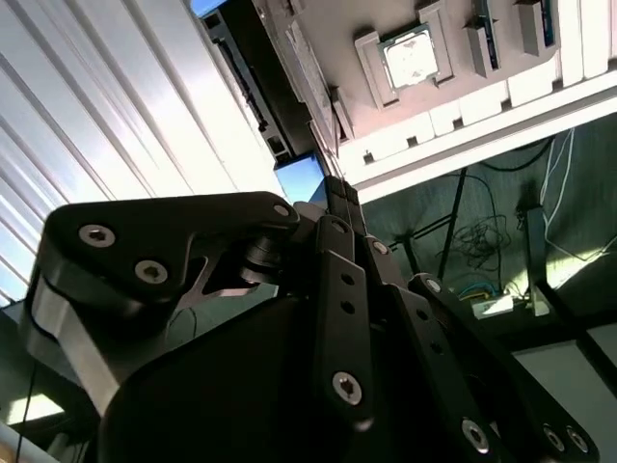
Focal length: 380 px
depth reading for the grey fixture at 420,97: 30.2cm
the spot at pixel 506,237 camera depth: 138.7cm
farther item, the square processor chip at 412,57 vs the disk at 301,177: the square processor chip
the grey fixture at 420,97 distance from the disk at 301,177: 17.6cm
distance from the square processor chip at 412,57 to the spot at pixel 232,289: 24.1cm
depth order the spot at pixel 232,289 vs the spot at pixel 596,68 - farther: the spot at pixel 596,68
